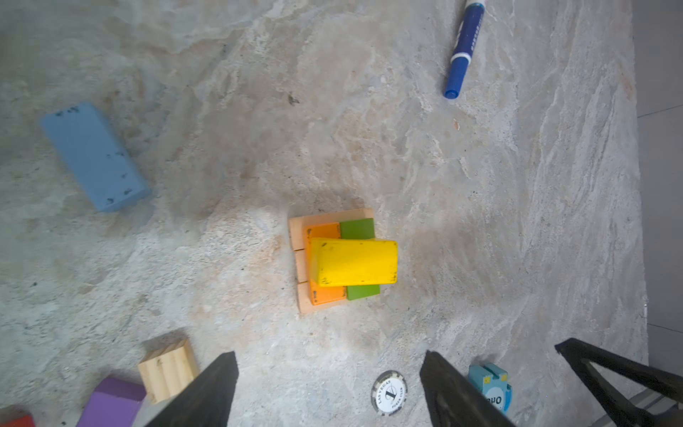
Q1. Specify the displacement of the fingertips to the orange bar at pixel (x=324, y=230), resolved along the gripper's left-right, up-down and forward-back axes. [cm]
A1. left 0.2 centimetres, up 0.2 centimetres, forward 10.4 centimetres

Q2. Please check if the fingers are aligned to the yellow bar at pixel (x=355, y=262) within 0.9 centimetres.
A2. no

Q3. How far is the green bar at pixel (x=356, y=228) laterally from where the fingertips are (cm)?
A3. right 2.4 centimetres

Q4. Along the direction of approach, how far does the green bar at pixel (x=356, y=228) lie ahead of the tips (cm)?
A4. 11.1 centimetres

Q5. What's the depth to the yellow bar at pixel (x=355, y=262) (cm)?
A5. 16.1 centimetres

